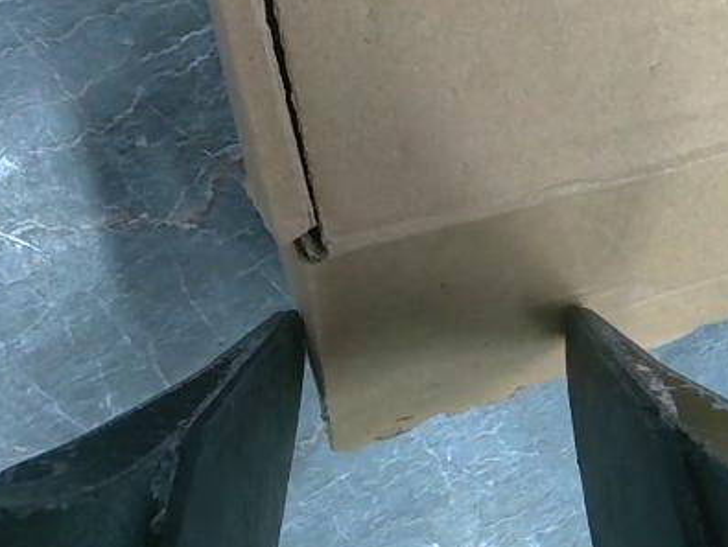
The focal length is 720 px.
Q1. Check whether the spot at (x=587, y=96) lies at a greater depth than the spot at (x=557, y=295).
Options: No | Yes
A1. No

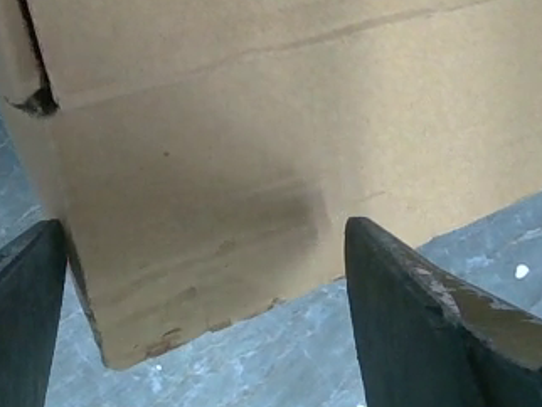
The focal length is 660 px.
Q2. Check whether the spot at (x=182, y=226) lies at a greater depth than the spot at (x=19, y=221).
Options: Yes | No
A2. No

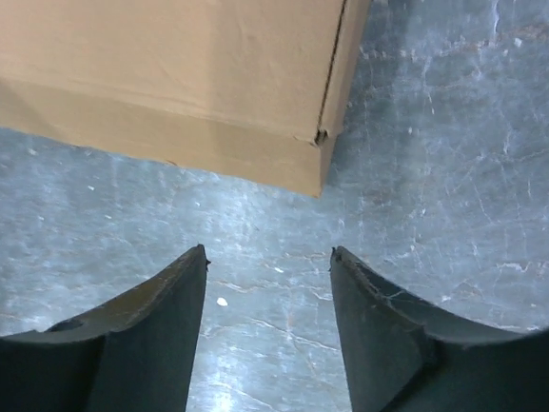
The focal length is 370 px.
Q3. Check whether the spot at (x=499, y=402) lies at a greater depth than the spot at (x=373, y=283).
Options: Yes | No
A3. No

